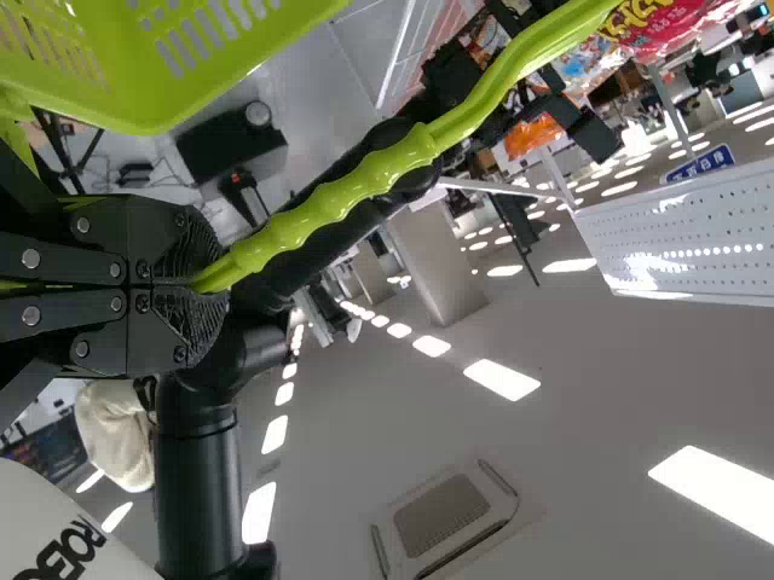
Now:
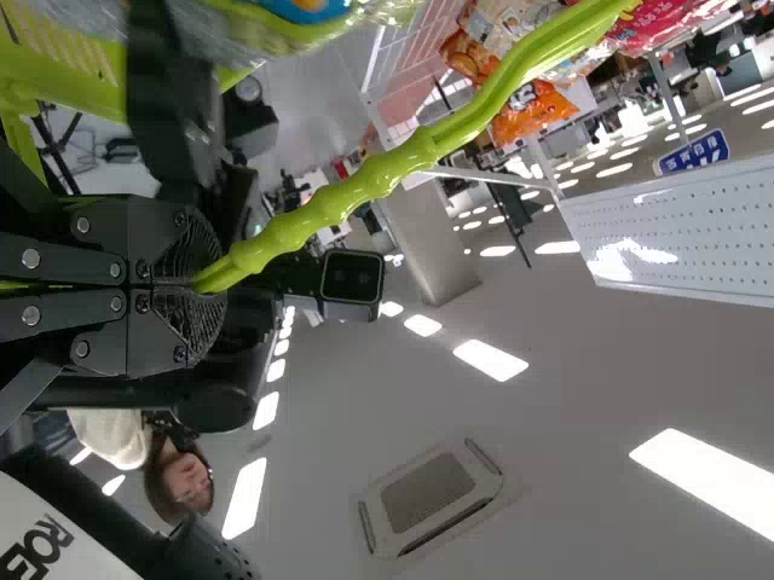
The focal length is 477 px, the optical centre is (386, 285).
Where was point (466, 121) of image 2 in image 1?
moved
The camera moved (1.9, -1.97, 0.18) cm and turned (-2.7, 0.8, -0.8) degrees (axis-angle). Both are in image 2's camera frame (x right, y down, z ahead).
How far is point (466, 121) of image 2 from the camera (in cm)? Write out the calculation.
Same point in image 1: it moved, so can't triangulate
Depth by eye: about 14.5 cm
